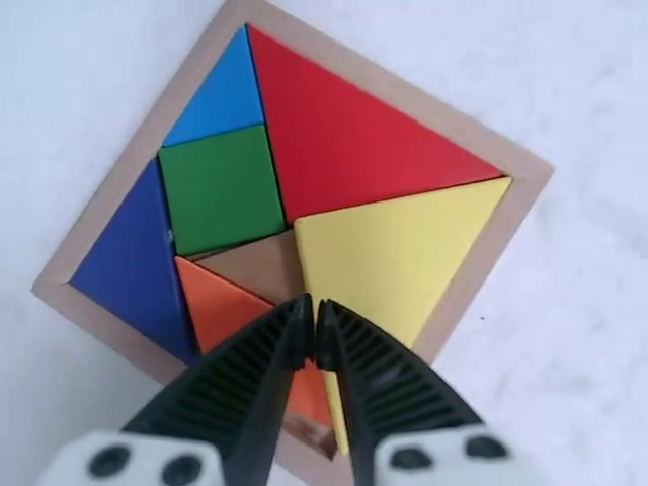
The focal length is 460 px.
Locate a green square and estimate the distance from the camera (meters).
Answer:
[218,186], 0.151 meters

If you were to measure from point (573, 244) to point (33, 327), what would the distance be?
0.583ft

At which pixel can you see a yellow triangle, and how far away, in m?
(395, 258), 0.144 m

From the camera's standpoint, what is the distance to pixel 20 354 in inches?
5.91

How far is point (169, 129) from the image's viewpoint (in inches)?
6.04

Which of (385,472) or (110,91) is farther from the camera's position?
(110,91)

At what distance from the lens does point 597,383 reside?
0.471 feet

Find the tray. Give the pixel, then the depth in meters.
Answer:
[527,193], 0.146 meters

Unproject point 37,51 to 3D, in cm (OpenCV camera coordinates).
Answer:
(-10.3, -6.7, 15.8)

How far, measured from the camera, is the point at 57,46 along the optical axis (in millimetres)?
158

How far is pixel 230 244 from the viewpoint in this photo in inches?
5.90

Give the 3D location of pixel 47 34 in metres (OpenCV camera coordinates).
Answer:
(-0.100, -0.072, 0.158)

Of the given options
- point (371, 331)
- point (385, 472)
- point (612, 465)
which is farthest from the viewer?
point (612, 465)

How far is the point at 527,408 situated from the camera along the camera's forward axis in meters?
0.14

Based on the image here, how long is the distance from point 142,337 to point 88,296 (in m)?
0.02

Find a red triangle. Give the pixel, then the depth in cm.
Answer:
(344,142), 15.0 cm

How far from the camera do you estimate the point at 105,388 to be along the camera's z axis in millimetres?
149

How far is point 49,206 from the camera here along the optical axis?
0.15 meters

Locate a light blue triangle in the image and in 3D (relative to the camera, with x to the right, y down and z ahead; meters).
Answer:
(218, 101), at (-0.039, -0.047, 0.153)

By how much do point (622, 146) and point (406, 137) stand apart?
0.229 feet

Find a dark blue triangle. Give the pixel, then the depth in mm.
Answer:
(127, 254), 151 mm

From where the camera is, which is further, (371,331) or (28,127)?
(28,127)
